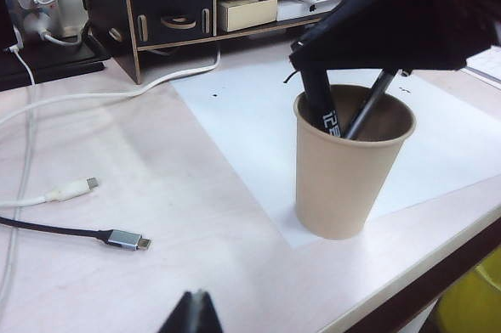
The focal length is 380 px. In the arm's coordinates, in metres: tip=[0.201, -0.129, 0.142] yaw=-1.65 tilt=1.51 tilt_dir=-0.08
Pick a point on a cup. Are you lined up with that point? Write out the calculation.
Cup: at (341, 172)
Where the gripper would land, going straight down: below the image
Gap right in the image ≈ 0.072 m
Gap up in the image ≈ 0.130 m
Image right, in the arm's axes = (cos(yaw), sin(yaw)) = (cos(-1.65), sin(-1.65)) = (-0.079, -0.997)
Image up, in the arm's axes = (-sin(yaw), cos(yaw)) = (0.997, -0.079)
Move = gap right × image right + gap up × image up = 0.072 × (-0.079, -0.997) + 0.130 × (0.997, -0.079) = (0.124, -0.082) m
Target = tip + move = (0.201, -0.129) + (0.124, -0.082) = (0.325, -0.211) m
Distance to move = √(0.124² + (-0.082)²) = 0.149 m
Lined up (within 0.02 m)? 0.149 ≥ 0.02, so no
